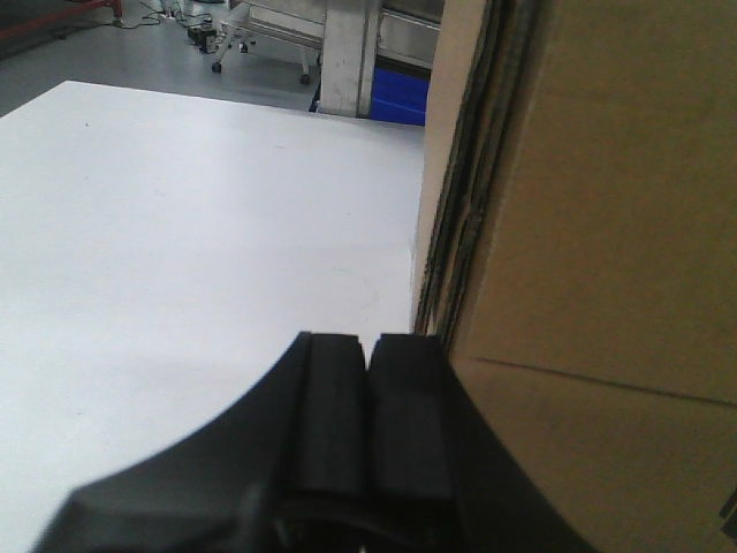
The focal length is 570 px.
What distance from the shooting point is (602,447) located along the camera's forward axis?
0.185 metres

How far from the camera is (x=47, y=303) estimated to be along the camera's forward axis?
369 mm

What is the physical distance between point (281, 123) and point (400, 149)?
0.147 meters

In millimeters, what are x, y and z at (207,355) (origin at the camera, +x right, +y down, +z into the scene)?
(-89, 63, 346)

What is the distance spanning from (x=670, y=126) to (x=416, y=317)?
0.128 metres

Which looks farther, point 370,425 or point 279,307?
point 279,307

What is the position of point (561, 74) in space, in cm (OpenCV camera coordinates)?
(4.6, -3.9, 12.7)

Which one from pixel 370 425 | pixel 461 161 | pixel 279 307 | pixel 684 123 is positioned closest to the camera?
pixel 370 425

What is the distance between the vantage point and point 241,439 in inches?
2.92

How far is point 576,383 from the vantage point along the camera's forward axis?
0.174 m

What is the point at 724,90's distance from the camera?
12.4cm

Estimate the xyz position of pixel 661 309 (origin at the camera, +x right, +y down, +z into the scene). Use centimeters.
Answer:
(8.3, 1.6, 15.6)

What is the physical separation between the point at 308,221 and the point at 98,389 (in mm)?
229

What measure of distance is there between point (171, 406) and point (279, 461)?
0.264 m

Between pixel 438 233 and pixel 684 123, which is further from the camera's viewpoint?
pixel 438 233

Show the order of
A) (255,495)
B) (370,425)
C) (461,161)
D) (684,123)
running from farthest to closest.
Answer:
(461,161) → (684,123) → (370,425) → (255,495)

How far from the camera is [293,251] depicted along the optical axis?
0.452 m

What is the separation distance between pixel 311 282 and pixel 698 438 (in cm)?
28.1

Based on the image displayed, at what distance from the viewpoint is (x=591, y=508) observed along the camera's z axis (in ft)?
0.651

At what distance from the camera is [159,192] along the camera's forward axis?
20.12 inches

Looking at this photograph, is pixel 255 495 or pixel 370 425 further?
pixel 370 425

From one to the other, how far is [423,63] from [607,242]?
0.623 meters

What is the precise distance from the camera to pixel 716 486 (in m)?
0.184
